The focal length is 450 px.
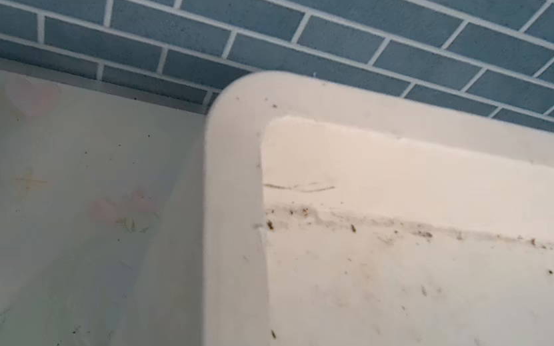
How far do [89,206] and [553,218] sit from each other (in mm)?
327

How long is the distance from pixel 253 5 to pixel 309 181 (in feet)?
1.03

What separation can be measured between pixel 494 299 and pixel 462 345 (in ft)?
0.08

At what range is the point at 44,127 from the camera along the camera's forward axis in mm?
391

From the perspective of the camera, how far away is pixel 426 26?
45.5 cm

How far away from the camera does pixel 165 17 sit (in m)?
0.41

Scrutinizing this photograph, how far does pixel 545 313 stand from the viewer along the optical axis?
172 millimetres

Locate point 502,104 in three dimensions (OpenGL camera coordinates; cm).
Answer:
(25.5, 7.5, -55.8)

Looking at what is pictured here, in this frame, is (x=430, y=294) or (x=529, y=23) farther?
(x=529, y=23)

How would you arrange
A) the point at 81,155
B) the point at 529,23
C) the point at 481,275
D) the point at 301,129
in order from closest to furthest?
the point at 301,129 → the point at 481,275 → the point at 81,155 → the point at 529,23

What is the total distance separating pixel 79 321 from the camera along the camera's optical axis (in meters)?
0.32

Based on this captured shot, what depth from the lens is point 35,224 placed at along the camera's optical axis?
13.54 inches

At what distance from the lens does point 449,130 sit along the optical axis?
144 millimetres

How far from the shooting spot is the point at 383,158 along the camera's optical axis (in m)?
0.14

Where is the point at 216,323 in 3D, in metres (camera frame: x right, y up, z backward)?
(-0.013, -0.027, -0.088)

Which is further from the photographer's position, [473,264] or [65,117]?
[65,117]

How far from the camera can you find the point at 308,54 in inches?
18.41

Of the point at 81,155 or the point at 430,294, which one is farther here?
the point at 81,155

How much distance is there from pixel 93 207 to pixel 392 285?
0.30 metres

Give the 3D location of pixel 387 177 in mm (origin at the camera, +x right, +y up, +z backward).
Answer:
(33, -1, -147)

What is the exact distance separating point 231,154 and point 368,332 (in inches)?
2.70

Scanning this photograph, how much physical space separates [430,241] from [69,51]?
402 millimetres

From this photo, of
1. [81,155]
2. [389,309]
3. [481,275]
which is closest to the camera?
[389,309]
